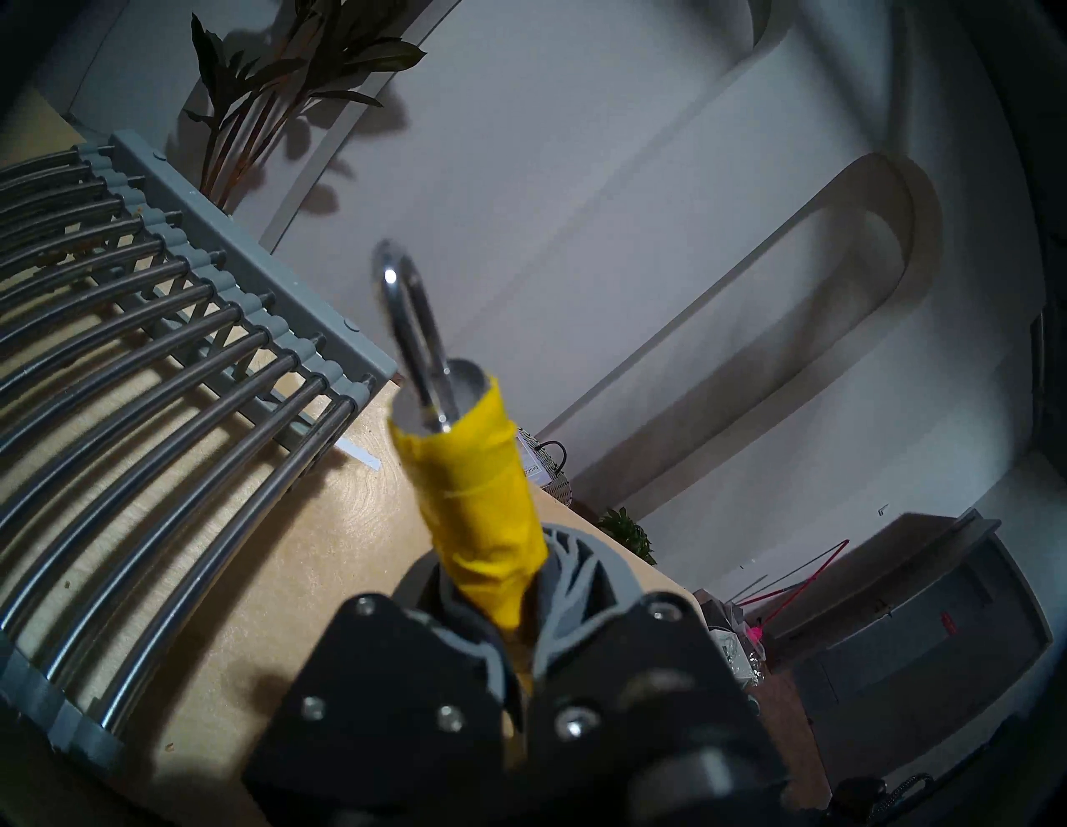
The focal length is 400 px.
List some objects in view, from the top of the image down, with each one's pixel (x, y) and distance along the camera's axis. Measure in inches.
green leafy plant: [329, 47], 35.6 in
small green plant: [618, 525], 74.4 in

